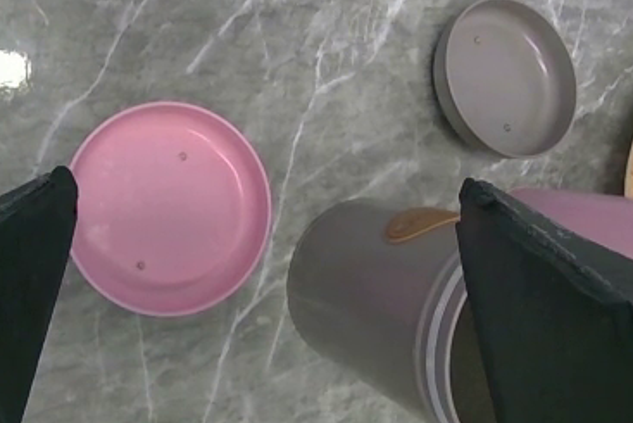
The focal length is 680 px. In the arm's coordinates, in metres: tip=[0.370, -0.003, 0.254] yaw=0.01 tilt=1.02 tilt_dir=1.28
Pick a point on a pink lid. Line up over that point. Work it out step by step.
Pink lid: at (173, 228)
Going straight down, the gripper lands at: (98, 170)
Gap right in the image ≈ 0.042 m
Gap up in the image ≈ -0.031 m
Image right, in the arm's axes = (cos(yaw), sin(yaw)) = (cos(0.01), sin(0.01)) = (1.000, 0.010)
Image up, in the arm's axes = (-sin(yaw), cos(yaw)) = (-0.010, 1.000)
Move = gap right * image right + gap up * image up = 0.042 * (1.000, 0.010) + (-0.031) * (-0.010, 1.000) = (0.042, -0.031) m
Goal = tip + move = (0.370, -0.003) + (0.042, -0.031) = (0.412, -0.034) m
Length of the move = sqrt(0.042^2 + (-0.031)^2) = 0.052 m
Lined up before moving (within 0.02 m)? 0.052 >= 0.02, so no
